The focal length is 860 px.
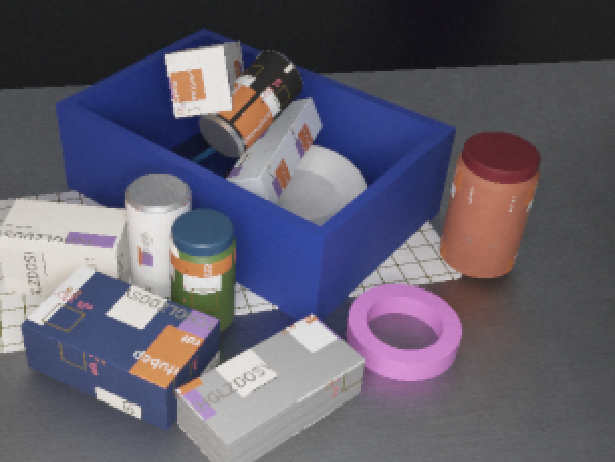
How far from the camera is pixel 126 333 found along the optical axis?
78.0cm

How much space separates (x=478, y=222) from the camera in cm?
91.5

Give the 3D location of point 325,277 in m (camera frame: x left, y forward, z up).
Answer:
(-0.017, 0.858, -0.046)

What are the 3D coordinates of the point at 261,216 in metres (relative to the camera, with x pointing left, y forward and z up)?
(0.047, 0.853, 0.014)

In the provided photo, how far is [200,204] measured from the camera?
0.903 metres

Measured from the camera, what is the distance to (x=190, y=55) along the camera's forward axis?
93.0 cm

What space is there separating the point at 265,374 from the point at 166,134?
48.4 centimetres

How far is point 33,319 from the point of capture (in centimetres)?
78.4

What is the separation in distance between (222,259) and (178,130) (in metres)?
0.401

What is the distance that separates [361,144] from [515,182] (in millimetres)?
234

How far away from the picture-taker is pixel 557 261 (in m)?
1.004

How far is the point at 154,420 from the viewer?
0.771 m

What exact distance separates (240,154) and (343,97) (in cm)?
16.0

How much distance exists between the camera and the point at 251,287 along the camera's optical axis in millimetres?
921

